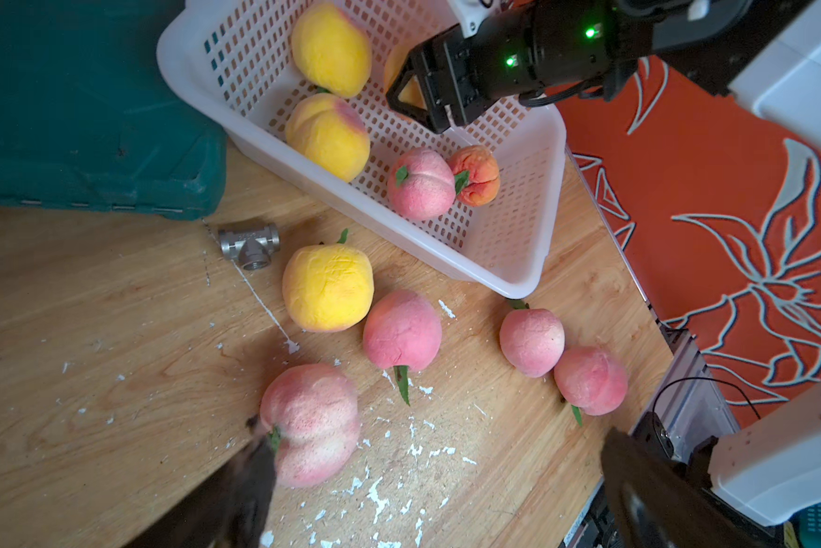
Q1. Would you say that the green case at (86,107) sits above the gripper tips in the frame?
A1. yes

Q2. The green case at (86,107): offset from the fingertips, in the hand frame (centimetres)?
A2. 23.5 cm left, then 8.5 cm up, then 17.8 cm forward

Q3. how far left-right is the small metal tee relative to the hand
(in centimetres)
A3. 15.3 cm left

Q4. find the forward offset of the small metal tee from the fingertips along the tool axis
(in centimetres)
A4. 18.8 cm

